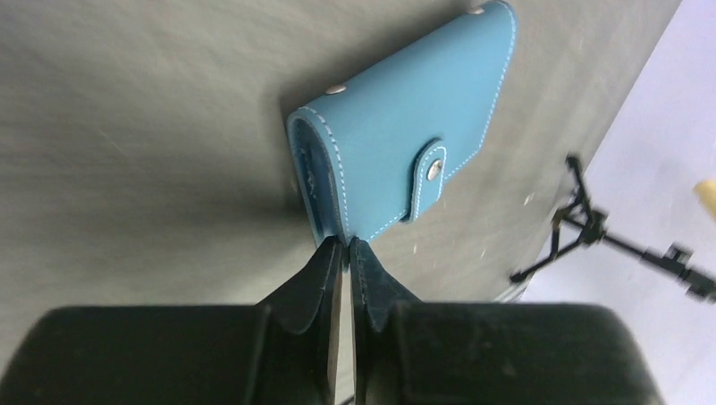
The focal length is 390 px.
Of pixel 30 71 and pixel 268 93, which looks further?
pixel 268 93

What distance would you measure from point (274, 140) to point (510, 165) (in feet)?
0.80

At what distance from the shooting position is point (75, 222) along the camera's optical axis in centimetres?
8.6

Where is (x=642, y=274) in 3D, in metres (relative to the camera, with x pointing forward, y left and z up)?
(0.631, -0.462, -0.118)

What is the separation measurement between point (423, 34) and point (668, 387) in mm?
751

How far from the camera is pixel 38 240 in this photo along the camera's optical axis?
82 millimetres

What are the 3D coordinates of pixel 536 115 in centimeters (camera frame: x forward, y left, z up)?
(30.5, -14.1, 6.8)

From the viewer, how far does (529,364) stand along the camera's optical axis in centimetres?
3.1

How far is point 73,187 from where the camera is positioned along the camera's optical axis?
82mm

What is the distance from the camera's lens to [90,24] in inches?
2.83

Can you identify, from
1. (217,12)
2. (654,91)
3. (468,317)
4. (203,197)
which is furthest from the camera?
(654,91)

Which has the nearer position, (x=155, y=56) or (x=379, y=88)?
(x=155, y=56)

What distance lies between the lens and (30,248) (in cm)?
8.2

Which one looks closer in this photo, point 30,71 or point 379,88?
point 30,71

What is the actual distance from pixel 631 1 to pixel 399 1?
0.35 meters

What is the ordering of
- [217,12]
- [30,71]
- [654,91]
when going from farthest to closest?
[654,91] > [217,12] > [30,71]

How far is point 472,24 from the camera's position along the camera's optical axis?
137 mm

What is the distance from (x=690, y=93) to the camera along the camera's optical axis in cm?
57.5

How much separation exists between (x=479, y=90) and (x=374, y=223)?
2.70 inches

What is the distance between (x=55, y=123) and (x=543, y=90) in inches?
11.78

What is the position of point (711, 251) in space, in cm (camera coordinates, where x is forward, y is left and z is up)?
(57.4, -52.0, -7.2)

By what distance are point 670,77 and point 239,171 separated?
0.72 m

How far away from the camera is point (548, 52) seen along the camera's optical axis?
260mm
